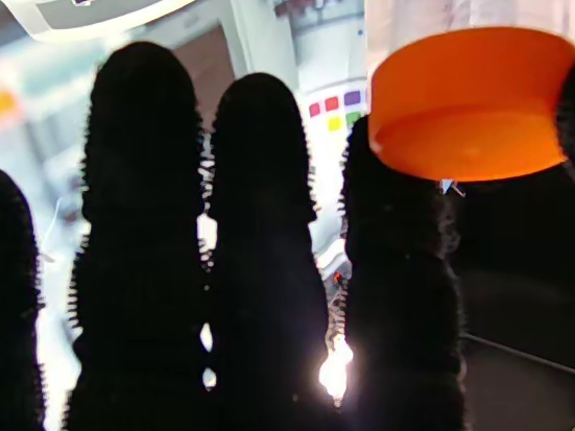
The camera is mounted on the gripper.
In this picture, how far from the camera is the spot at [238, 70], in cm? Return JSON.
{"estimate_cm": 103.3}
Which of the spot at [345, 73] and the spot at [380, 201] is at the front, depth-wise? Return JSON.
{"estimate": "spot at [380, 201]"}
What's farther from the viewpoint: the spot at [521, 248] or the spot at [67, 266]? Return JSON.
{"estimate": "spot at [521, 248]"}
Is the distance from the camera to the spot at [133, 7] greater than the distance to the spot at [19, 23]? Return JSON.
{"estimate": true}
